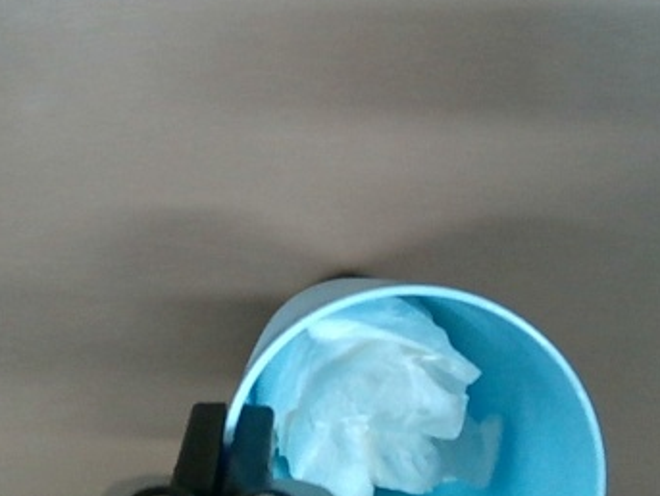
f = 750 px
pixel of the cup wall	(532,468)
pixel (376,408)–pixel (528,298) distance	0.065 m
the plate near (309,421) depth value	Not in the image
